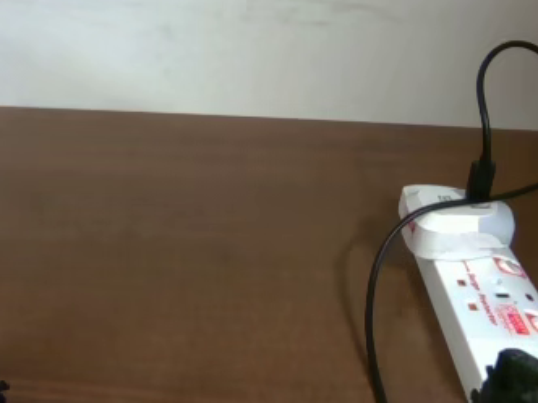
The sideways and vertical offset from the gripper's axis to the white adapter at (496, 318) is 15.1 centimetres to the right and 13.4 centimetres down.
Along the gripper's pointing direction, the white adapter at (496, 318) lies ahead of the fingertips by 17.8 centimetres.
